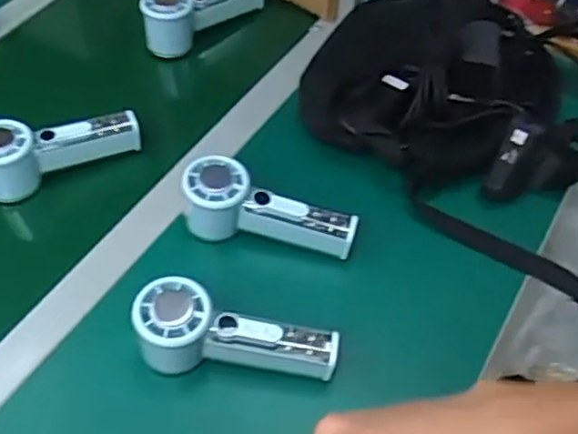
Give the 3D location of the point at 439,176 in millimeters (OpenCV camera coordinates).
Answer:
(142, -38, 621)

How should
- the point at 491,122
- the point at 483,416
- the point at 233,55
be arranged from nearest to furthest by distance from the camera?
the point at 483,416 → the point at 491,122 → the point at 233,55

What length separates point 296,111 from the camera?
0.642 meters

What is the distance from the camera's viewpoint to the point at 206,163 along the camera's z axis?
1.854ft

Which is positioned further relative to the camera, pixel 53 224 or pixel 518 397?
pixel 53 224

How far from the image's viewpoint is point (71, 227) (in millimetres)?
685

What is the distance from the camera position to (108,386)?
49.7cm

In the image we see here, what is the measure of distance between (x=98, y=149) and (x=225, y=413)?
28.4cm

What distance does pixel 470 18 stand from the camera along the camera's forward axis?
0.704m

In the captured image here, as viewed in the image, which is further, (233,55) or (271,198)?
(233,55)

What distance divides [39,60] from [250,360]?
49.8 centimetres

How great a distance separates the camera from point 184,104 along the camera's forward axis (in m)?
0.806

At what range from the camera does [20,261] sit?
0.740 m

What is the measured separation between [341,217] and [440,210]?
0.371 feet

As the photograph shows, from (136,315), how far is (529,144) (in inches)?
14.64

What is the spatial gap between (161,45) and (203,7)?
67 mm

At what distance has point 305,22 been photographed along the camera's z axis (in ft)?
2.646

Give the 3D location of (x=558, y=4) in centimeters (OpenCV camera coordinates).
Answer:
(31.4, -24.9, 76.9)

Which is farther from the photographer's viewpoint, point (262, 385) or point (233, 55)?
point (233, 55)

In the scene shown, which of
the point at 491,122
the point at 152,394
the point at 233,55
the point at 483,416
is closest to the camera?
the point at 483,416

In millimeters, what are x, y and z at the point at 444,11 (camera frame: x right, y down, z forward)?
(166, -220, 701)

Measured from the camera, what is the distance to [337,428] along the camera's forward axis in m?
0.345

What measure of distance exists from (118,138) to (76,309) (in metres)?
0.175
